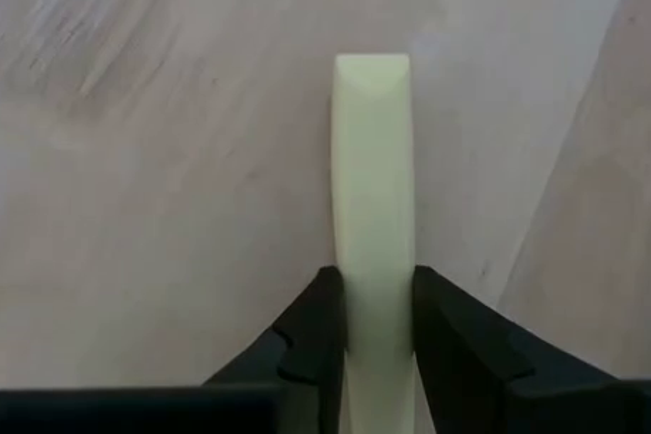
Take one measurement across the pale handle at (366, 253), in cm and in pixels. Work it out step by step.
True size ≈ 1.7 cm
Endpoints: (336, 254), (414, 253)
Size in pixels = √((414 − 336)² + (254 − 253)²) = 78 px
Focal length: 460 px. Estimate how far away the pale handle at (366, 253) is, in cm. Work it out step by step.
Depth = focal length × true size ÷ size in pixels = 460 × 1.7 ÷ 78 = 10.0 cm
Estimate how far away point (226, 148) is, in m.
0.112
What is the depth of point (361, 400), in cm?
10.0
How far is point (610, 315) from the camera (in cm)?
11.1
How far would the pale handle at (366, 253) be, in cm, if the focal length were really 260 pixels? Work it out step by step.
Depth = focal length × true size ÷ size in pixels = 260 × 1.7 ÷ 78 = 5.7 cm
